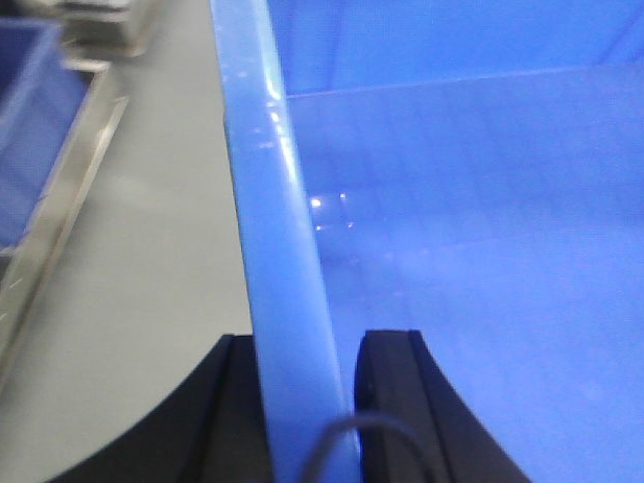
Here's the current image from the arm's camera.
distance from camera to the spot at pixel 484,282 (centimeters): 28.2
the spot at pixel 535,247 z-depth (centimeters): 28.8
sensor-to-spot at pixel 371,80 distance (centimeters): 31.7
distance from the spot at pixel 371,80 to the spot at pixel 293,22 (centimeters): 5.9
